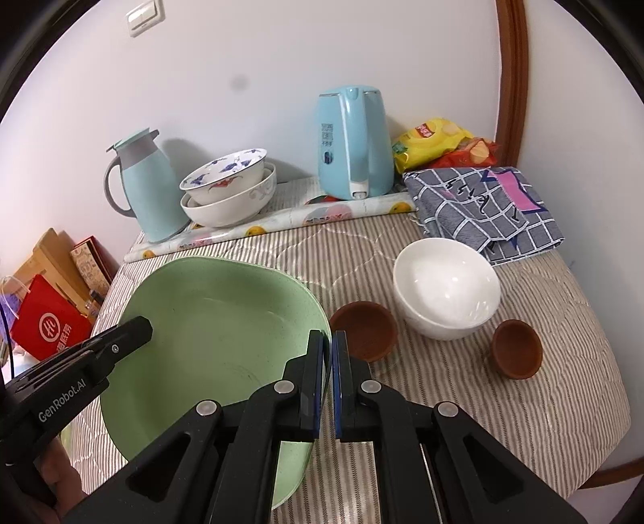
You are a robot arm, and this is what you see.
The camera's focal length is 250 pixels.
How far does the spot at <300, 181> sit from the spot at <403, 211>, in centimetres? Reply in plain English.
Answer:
Straight-line distance, the spot at <403, 211> to the spot at <300, 181>: 25.1 cm.
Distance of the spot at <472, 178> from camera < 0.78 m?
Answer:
Yes.
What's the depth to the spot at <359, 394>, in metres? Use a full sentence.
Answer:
The spot at <359, 394> sits 0.074 m from the camera.
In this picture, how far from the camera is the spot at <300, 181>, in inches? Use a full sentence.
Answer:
From where the picture was taken, the spot at <300, 181> is about 20.7 in away.
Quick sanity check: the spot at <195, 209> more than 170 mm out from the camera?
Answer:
Yes.
